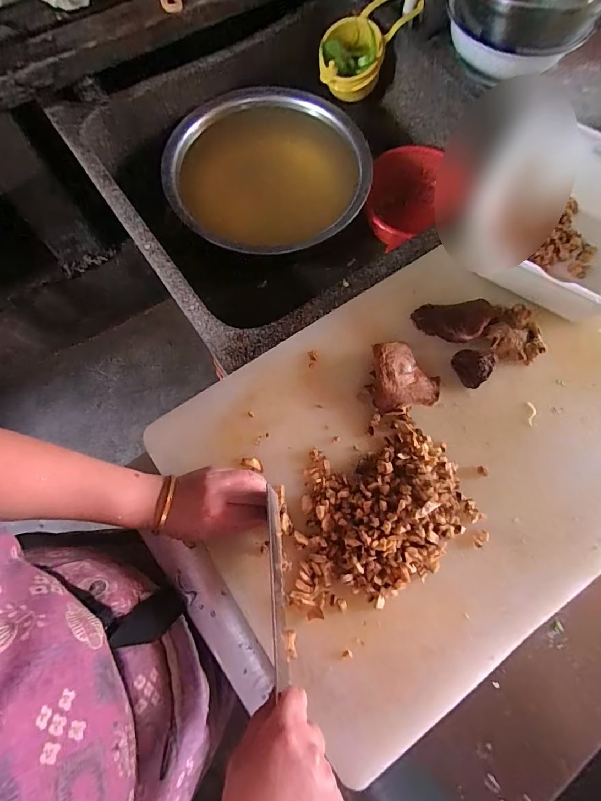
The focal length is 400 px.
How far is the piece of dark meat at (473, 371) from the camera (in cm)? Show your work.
Edges: (450, 364), (496, 364)
Physical span ~ 5.2 cm
Span in the image = 496 - 450 = 46 px
Distance from the camera = focal length * physical span / span in the image = 400 * 5.2 / 46 = 45.2 cm
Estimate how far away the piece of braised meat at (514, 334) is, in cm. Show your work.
Edges: (482, 336), (542, 336)
Physical span ~ 7.1 cm
Span in the image = 542 - 482 = 60 px
Distance from the camera = focal length * physical span / span in the image = 400 * 7.1 / 60 = 47.3 cm
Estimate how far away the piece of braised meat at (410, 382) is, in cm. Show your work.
Edges: (398, 342), (398, 411)
Physical span ~ 7.8 cm
Span in the image = 411 - 342 = 69 px
Distance from the camera = focal length * physical span / span in the image = 400 * 7.8 / 69 = 45.2 cm
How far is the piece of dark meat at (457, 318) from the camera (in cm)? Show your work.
Edges: (411, 319), (494, 310)
Physical span ~ 9.9 cm
Span in the image = sqrt((494 - 411)**2 + (319 - 310)**2) = 83 px
Distance from the camera = focal length * physical span / span in the image = 400 * 9.9 / 83 = 47.7 cm
